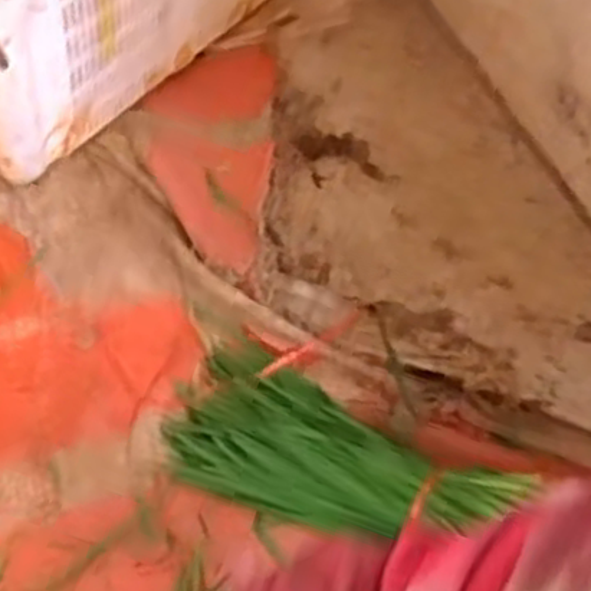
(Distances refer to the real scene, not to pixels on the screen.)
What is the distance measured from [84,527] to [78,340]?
0.22 metres

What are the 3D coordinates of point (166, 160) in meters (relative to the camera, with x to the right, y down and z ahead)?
(-0.159, -0.165, 1.184)

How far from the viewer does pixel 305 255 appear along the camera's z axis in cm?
115.6

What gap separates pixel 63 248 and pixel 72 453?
0.26 m

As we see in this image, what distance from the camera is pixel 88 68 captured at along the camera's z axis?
1.09 metres

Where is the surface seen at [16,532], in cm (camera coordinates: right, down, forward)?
(-26.3, 22.3, 91.3)

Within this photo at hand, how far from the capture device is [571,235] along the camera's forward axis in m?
1.18

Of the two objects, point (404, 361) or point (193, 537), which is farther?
point (404, 361)

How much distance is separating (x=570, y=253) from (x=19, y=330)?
0.64 meters

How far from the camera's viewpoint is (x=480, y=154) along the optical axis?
1267mm

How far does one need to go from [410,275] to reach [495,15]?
1.169 feet

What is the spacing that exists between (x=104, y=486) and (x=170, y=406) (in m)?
0.10

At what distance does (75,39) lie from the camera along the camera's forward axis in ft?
3.40

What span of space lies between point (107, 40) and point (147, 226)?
8.61 inches

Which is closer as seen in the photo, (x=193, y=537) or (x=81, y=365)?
(x=193, y=537)

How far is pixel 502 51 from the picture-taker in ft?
4.08

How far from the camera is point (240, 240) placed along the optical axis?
1.12m

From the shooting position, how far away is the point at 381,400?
1.03m

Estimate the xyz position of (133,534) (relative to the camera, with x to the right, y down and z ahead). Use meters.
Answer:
(-0.153, 0.223, 0.920)

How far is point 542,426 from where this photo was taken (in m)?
1.00
